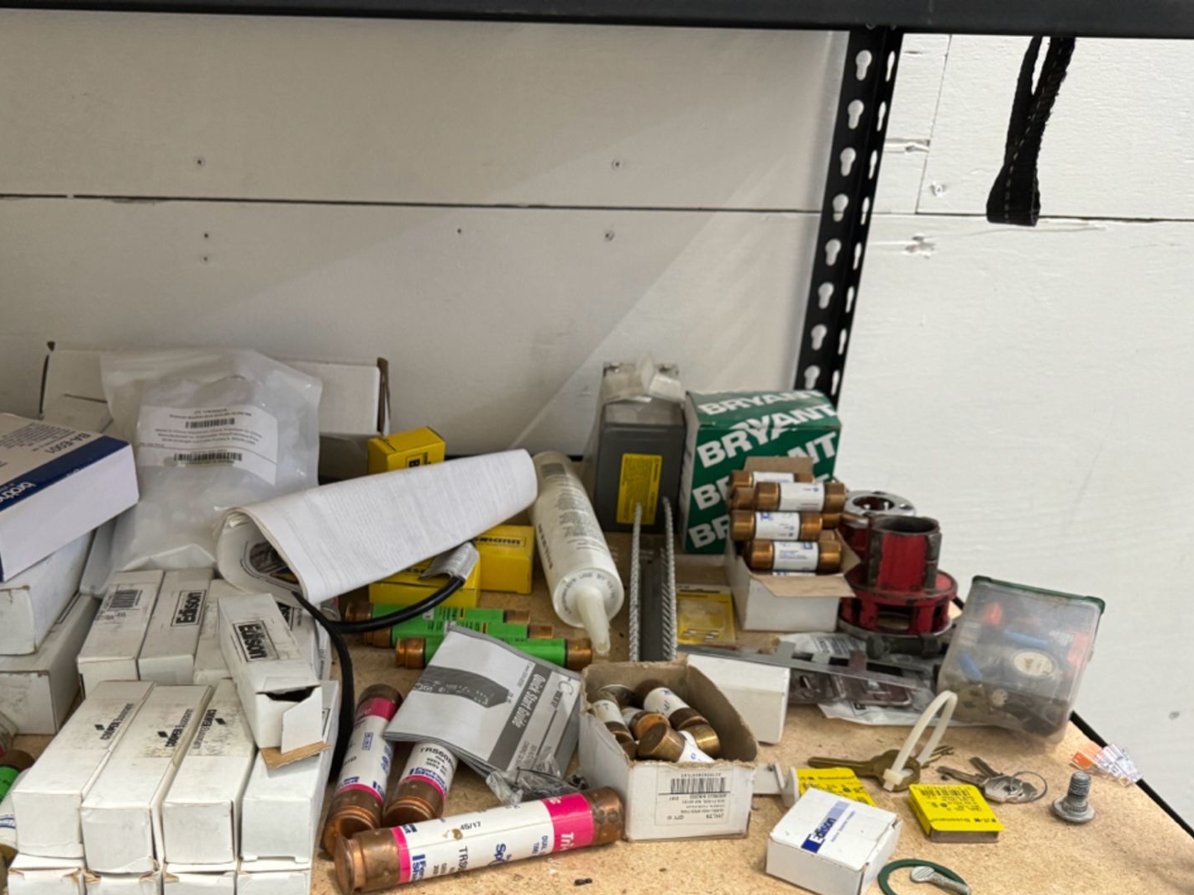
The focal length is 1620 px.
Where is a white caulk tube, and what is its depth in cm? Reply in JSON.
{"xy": [575, 552], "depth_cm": 102.8}
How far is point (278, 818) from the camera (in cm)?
79.1
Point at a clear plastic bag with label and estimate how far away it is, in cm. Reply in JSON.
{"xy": [205, 444], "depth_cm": 105.7}
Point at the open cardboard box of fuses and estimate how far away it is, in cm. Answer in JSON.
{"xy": [665, 781], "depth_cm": 84.5}
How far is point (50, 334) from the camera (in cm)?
119.7
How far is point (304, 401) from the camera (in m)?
1.114
